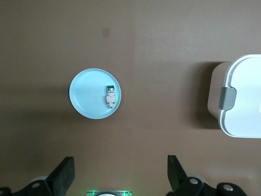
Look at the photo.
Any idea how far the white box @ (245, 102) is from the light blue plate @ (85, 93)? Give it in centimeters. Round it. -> Roughly 51 centimeters in a straight line.
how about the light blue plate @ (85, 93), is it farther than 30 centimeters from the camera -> Yes.
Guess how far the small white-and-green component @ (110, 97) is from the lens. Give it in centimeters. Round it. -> 55 centimeters or so.
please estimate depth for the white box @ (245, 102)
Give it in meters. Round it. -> The depth is 0.44 meters.
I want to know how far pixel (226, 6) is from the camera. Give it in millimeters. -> Approximately 518 millimeters.
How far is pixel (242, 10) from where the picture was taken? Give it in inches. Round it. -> Around 21 inches.
